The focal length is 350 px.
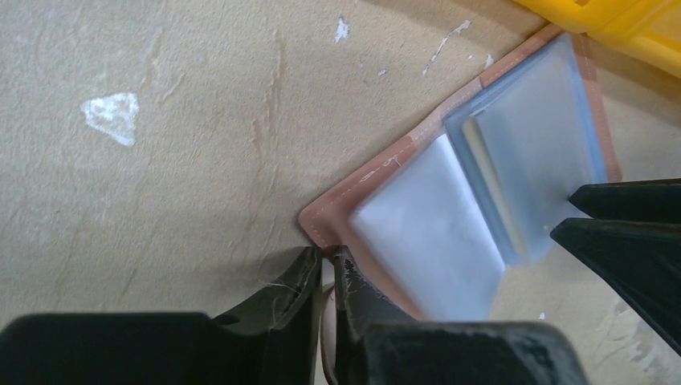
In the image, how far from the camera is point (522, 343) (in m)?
0.032

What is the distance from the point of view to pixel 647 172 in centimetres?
21.5

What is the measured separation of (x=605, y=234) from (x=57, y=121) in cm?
20.6

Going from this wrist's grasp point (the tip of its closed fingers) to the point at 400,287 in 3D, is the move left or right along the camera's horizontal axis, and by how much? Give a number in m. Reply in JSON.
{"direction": "right", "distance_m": 0.033}

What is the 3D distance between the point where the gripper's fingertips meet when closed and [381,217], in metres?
0.028

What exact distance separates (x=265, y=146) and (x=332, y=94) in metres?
0.033

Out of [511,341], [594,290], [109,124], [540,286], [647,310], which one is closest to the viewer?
[511,341]

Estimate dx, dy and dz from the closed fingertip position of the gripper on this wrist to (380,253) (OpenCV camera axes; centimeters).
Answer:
(2.3, 0.0, 0.5)

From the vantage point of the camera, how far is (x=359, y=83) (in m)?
0.138

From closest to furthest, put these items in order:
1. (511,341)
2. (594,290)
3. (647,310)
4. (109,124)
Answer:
(511,341) → (109,124) → (647,310) → (594,290)

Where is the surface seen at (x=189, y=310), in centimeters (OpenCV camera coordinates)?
(-6.6, 4.8, 14.5)

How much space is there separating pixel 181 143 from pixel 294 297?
7.3cm

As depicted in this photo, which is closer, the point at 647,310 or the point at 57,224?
the point at 57,224

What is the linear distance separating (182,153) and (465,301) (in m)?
0.144

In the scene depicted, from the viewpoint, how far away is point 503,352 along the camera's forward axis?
31 mm

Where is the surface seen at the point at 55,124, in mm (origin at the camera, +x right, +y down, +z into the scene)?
(-92, -23, 108)

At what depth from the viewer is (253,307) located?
7.9 cm

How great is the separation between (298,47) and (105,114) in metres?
0.069

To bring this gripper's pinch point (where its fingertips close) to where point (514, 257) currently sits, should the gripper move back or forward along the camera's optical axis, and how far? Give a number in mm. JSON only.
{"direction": "forward", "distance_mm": 36}

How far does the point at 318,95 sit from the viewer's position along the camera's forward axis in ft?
0.439

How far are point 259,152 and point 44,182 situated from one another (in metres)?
0.070

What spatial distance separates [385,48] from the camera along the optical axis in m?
0.137

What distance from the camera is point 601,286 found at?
23.4cm

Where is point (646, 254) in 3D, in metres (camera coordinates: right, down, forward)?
(0.118, 0.023, 0.134)

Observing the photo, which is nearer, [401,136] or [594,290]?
[401,136]

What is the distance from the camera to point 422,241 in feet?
0.515
